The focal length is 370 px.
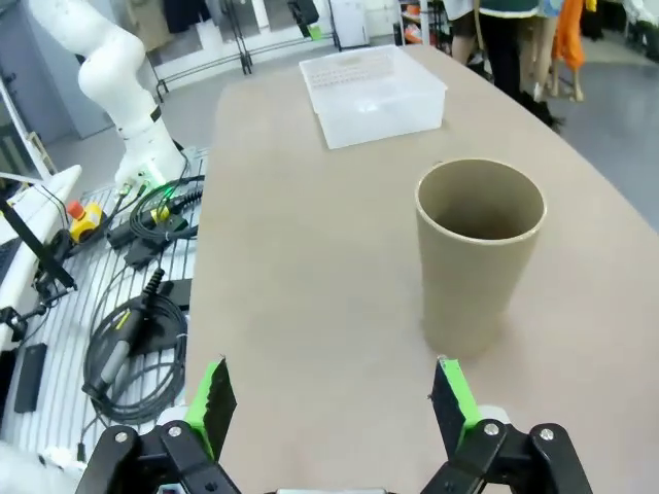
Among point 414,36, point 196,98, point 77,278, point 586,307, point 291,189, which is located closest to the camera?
point 586,307

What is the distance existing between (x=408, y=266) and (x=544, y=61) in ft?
7.369

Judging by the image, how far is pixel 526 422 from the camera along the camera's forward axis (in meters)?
0.264

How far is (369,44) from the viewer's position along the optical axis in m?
3.616

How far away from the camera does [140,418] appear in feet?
1.537

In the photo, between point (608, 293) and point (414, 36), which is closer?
point (608, 293)

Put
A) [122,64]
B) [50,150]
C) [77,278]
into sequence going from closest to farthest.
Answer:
[122,64]
[77,278]
[50,150]

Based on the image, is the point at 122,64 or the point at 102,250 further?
the point at 102,250

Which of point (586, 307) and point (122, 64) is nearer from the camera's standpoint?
point (586, 307)

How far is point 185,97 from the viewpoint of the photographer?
10.891 ft

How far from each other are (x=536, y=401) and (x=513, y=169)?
0.647ft

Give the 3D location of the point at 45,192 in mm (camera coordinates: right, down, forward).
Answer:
(-885, -206, 916)

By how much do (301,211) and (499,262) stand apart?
1.063 feet

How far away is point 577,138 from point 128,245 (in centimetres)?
250.9

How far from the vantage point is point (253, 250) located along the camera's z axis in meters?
0.457

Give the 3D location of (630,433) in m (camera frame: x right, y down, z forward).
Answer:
(0.267, 0.155, 0.226)

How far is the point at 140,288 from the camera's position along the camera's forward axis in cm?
64.9

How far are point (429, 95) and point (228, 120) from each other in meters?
0.434

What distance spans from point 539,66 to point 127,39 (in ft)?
7.370

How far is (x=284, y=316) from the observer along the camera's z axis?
1.255 ft

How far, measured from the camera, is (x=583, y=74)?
2638 mm

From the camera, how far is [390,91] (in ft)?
2.330

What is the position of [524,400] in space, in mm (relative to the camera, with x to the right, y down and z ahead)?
(169, 123, 277)
